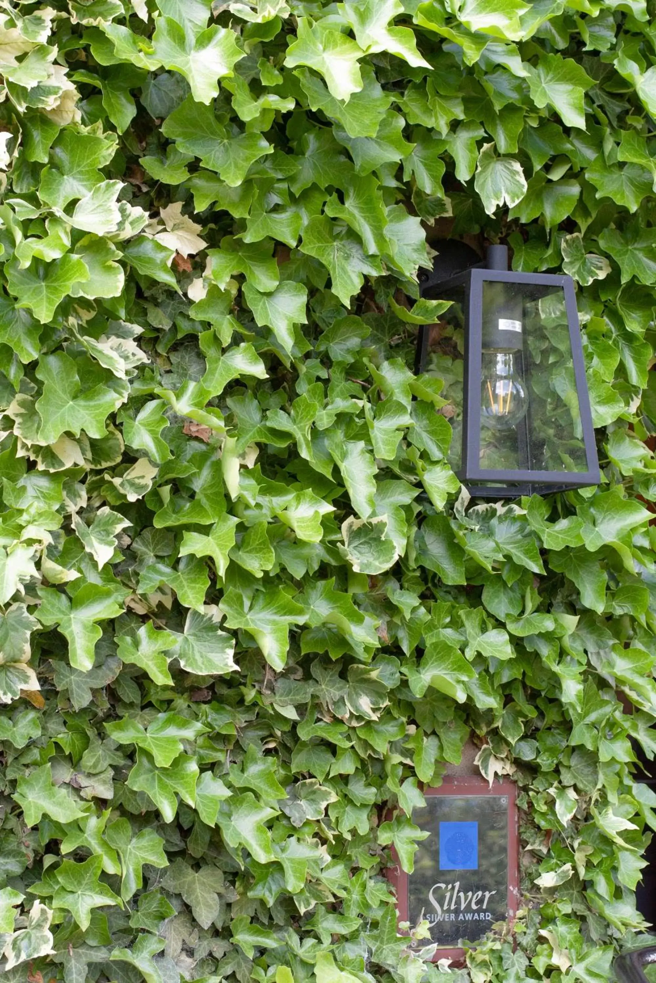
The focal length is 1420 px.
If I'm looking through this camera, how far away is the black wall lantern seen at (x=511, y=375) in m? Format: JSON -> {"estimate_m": 1.81}
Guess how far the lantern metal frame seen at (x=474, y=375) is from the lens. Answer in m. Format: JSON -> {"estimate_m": 1.78}
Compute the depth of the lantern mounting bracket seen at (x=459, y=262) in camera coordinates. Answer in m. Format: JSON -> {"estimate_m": 2.02}
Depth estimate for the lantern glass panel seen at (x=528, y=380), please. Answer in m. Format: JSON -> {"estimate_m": 1.82}
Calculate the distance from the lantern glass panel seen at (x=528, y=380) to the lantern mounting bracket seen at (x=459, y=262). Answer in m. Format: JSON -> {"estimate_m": 0.29}
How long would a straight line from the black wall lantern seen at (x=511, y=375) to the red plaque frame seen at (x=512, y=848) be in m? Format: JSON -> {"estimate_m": 0.69}
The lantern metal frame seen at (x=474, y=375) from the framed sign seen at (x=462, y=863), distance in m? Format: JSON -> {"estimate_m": 0.69}
